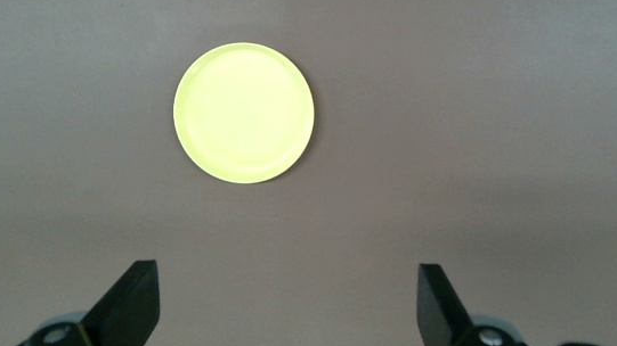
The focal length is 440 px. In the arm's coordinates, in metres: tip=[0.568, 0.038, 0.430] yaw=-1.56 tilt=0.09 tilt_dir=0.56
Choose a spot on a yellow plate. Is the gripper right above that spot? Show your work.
Yellow plate: pixel (244, 106)
Going straight down, the gripper lands at: (325, 144)
Error right in the image ~ -0.107 m
Error up in the image ~ 0.053 m
Image right, in the arm's axes = (cos(yaw), sin(yaw)) = (cos(-1.56), sin(-1.56)) = (0.011, -1.000)
Image up, in the arm's axes = (-sin(yaw), cos(yaw)) = (1.000, 0.011)
Move = error right * image right + error up * image up = -0.107 * (0.011, -1.000) + 0.053 * (1.000, 0.011) = (0.052, 0.108) m
New position = tip + move = (0.568, 0.038) + (0.052, 0.108) = (0.620, 0.146) m
Length of the move = sqrt(0.052**2 + 0.108**2) = 0.120 m
Lined up (within 0.02 m)? 0.120 >= 0.02, so no
